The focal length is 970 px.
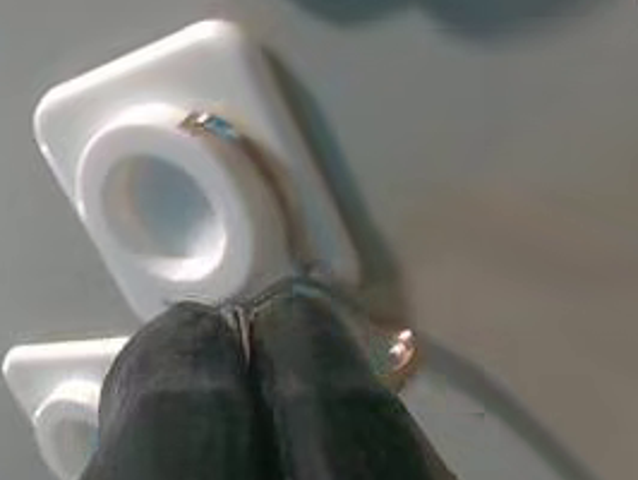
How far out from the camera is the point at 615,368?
0.12m

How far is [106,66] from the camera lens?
5.37 inches

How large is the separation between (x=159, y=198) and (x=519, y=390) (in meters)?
0.06

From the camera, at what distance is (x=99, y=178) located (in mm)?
137

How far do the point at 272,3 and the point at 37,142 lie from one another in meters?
0.05

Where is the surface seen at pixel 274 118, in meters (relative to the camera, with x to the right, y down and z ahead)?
(-0.006, -0.015, 0.124)

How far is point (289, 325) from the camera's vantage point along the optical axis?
0.09 meters

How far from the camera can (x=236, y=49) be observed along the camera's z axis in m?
0.12

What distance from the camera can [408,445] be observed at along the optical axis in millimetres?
71

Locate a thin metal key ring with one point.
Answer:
[253,162]

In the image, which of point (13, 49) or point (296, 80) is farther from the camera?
point (13, 49)

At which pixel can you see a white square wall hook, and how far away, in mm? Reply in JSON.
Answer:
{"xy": [171, 186], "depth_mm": 135}

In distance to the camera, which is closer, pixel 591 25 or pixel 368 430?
pixel 368 430

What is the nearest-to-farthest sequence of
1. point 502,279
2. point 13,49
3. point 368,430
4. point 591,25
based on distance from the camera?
point 368,430 < point 591,25 < point 502,279 < point 13,49

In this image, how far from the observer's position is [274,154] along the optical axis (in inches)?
4.93

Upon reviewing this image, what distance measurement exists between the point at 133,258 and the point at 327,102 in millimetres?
40

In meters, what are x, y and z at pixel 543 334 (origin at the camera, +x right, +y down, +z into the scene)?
(0.027, 0.012, 0.122)

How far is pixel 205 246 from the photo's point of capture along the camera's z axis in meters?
0.14

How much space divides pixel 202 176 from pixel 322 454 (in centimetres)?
6.6
